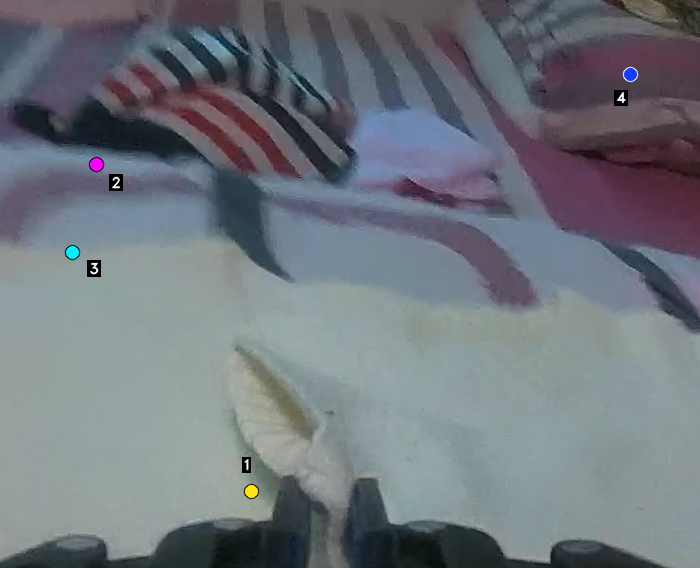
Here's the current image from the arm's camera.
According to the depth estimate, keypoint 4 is 118 cm from the camera.
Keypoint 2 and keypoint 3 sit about 8 cm from each other.
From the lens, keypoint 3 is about 26 cm away.
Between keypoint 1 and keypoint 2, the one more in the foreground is keypoint 1.
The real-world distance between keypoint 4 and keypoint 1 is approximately 121 cm.
